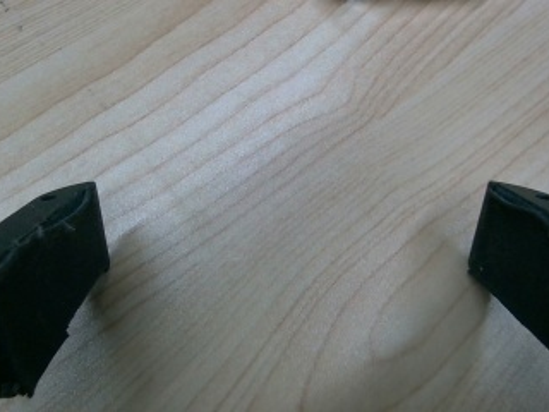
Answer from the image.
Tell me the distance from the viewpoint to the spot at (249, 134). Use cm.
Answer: 10.9
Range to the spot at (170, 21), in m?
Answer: 0.125
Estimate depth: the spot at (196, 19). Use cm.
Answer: 12.6
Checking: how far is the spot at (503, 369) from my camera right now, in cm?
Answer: 8.8
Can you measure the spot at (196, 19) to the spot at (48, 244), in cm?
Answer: 9.5
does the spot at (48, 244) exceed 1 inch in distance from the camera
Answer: Yes
